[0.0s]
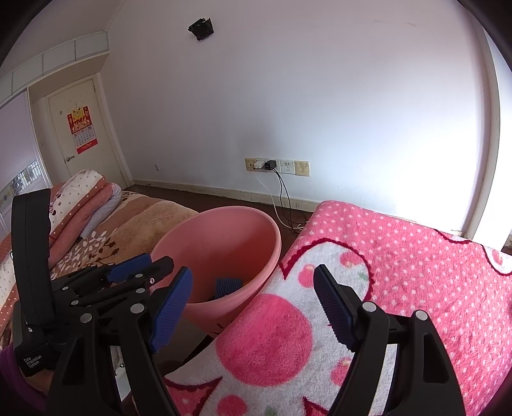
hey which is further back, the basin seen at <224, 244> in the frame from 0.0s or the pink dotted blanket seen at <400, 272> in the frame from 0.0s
The basin.

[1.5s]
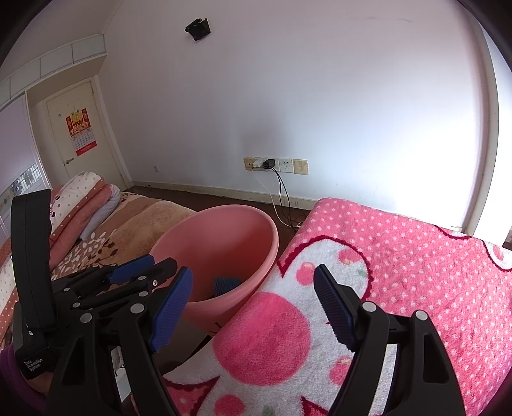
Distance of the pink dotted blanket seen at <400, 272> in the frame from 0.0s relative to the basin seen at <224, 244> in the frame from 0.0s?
33.0 cm.

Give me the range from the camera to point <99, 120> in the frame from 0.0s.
199.8 cm.

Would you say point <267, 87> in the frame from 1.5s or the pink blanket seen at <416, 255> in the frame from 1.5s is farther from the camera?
Point <267, 87> in the frame from 1.5s.

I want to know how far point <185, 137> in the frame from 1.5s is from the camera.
143.4 cm.

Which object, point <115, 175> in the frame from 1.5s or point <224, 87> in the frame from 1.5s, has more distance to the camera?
Point <115, 175> in the frame from 1.5s.

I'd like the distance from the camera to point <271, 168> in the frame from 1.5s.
108.9 cm.

